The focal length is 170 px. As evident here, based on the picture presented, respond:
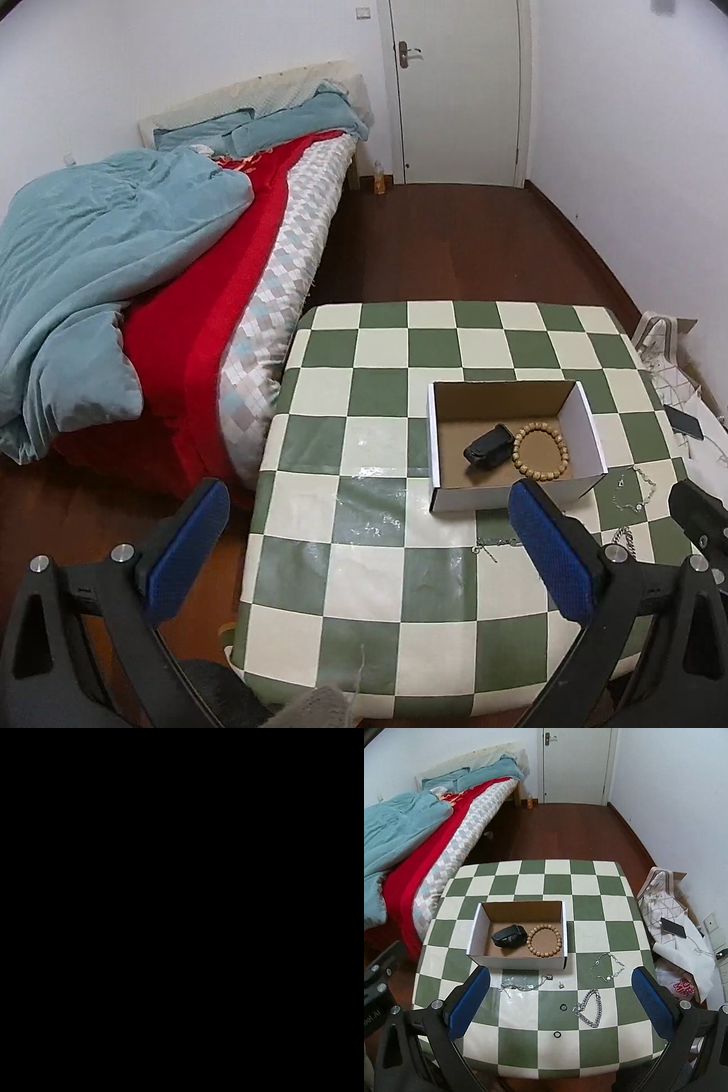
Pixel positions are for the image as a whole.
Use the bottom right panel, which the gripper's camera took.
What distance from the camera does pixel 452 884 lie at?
1.555ft

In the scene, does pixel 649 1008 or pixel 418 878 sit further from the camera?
pixel 418 878

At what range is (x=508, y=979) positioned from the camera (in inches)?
12.10

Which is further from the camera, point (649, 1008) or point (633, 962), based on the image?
point (633, 962)

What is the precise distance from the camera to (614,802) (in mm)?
1674

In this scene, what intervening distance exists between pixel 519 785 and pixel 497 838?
89.2 centimetres

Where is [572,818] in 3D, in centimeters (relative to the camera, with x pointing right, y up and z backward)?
(26.0, 97.1, -162.7)

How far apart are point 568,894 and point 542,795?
2.003m

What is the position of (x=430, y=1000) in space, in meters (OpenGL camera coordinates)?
(-0.256, -0.189, -0.273)

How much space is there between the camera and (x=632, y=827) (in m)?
1.348

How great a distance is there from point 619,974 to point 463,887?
1.507 feet

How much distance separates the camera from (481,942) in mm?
329

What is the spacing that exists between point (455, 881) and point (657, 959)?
0.919 m

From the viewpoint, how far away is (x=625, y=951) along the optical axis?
1.082 ft

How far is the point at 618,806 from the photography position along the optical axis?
158.7 cm

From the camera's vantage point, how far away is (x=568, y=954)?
33.3 cm

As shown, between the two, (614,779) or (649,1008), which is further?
(614,779)

